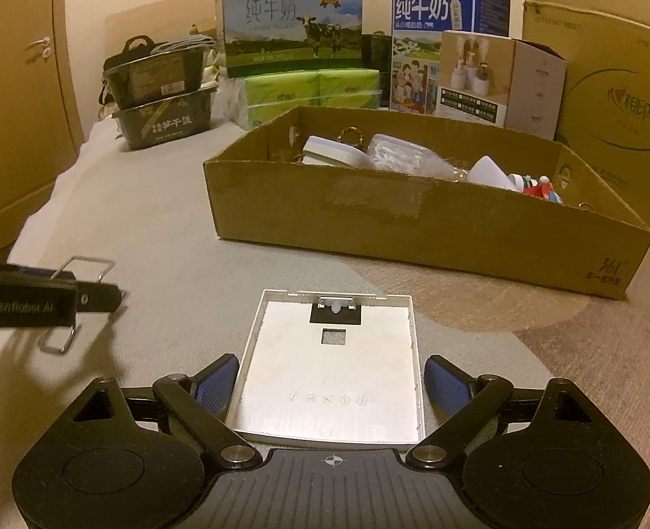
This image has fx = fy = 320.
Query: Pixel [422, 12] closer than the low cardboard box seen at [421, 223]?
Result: no
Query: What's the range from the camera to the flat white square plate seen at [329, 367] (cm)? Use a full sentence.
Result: The flat white square plate seen at [329, 367] has a depth from the camera of 13.7 cm.
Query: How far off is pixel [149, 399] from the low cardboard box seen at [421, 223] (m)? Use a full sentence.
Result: The distance from the low cardboard box seen at [421, 223] to pixel [149, 399] is 0.173 m.
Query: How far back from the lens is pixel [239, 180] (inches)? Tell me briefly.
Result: The camera is separated from pixel [239, 180] by 8.3 in.
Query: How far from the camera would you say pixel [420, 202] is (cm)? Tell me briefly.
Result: Pixel [420, 202] lies at roughly 18.7 cm from the camera.
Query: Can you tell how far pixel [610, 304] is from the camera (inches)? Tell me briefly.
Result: The distance from the camera to pixel [610, 304] is 7.1 in.
